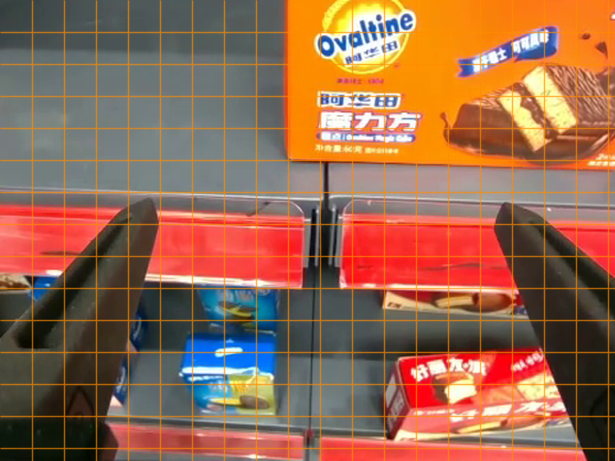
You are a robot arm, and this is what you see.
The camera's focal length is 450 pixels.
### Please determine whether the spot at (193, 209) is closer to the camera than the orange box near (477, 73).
nope

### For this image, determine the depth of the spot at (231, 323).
Approximately 58.9 centimeters.

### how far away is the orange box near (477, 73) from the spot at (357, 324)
Roughly 46.7 centimeters.

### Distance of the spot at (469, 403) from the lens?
Close to 45.6 centimeters.

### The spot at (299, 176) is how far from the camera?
23.2 centimeters.

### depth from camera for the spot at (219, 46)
The depth is 31.1 centimeters.

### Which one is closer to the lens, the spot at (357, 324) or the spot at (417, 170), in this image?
Going with the spot at (417, 170).

